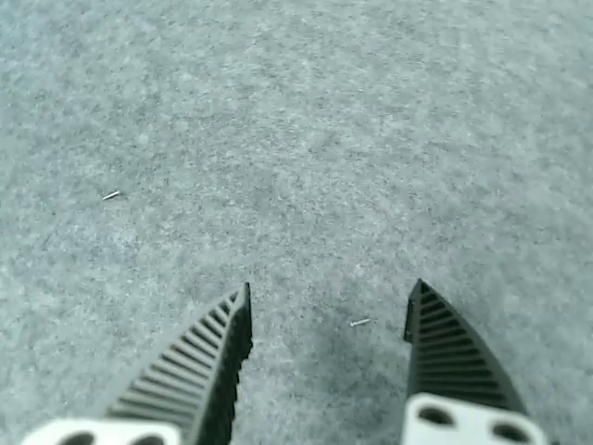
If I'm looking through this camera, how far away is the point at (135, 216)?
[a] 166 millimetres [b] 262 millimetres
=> a
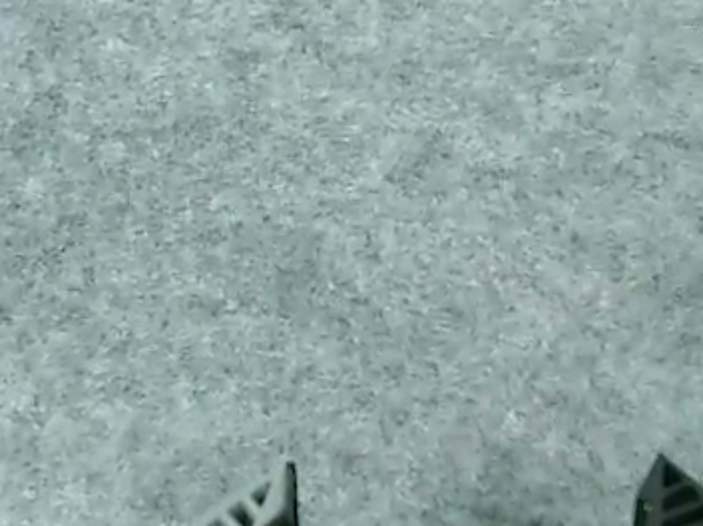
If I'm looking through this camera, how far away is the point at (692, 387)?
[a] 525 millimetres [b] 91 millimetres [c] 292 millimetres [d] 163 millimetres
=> d
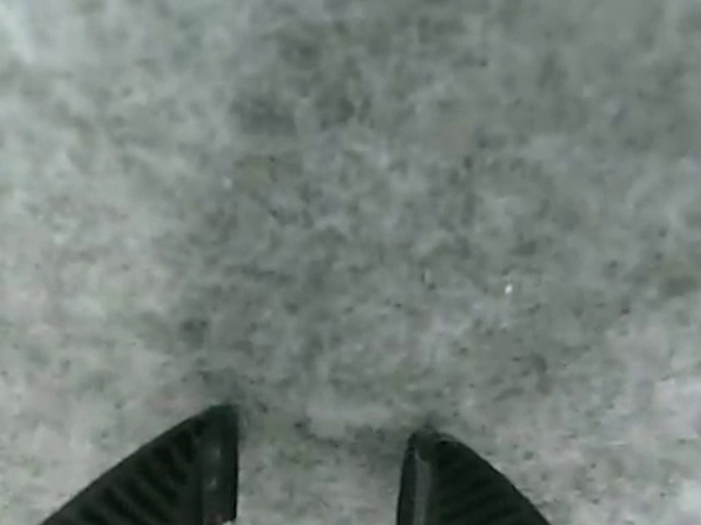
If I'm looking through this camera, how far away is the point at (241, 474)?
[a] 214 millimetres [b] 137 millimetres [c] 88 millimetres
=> b
